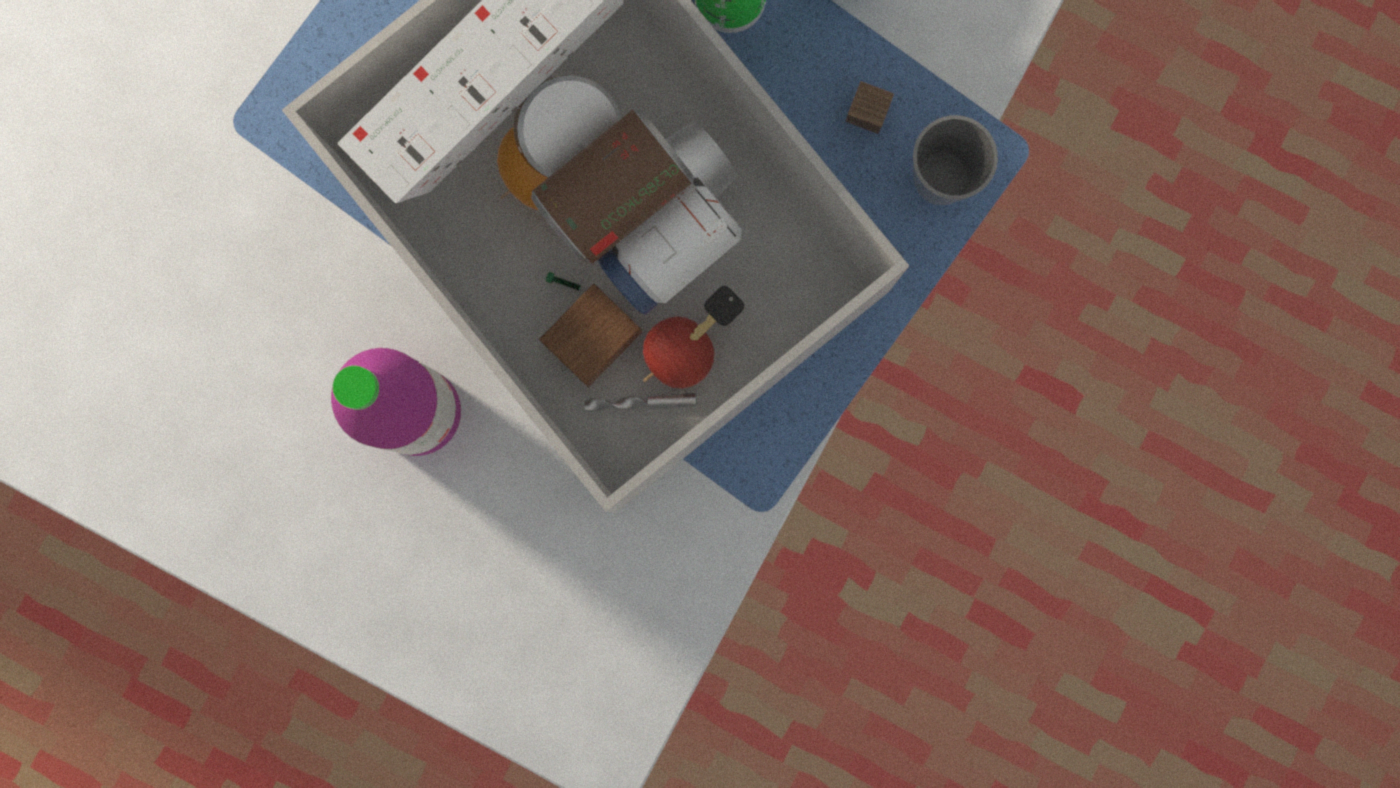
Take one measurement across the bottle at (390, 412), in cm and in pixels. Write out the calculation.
Physical size ≈ 7.2 cm
Opposite edges: (374, 446), (417, 360)
Size in pixels = √((417 - 374)² + (446 - 360)²) = 96 px
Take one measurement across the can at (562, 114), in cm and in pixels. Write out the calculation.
Physical size ≈ 8.3 cm
Opposite edges: (519, 150), (599, 85)
Size in pixels = √((599 - 519)² + (150 - 85)²) = 103 px
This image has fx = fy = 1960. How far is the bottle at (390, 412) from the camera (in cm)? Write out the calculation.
Depth = focal length × physical size / size in pixels = 1960 × 7.2 / 96 = 147.0 cm
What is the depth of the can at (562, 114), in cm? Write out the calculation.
Depth = focal length × physical size / size in pixels = 1960 × 8.3 / 103 = 157.9 cm
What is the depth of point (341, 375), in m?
1.371
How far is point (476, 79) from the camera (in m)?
1.406
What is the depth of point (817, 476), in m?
2.566
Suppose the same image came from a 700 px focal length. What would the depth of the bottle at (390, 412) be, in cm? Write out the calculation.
Depth = focal length × physical size / size in pixels = 700 × 7.2 / 96 = 52.5 cm
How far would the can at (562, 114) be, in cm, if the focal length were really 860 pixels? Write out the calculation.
Depth = focal length × physical size / size in pixels = 860 × 8.3 / 103 = 69.3 cm
